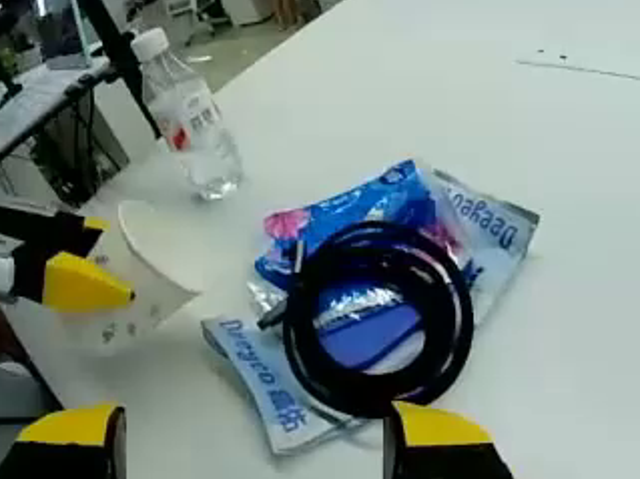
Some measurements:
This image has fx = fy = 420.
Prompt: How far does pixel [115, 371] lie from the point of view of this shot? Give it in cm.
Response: 28.9

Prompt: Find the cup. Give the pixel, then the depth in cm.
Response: [151, 281], 21.2 centimetres

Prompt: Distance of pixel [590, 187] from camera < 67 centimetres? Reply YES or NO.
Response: YES.

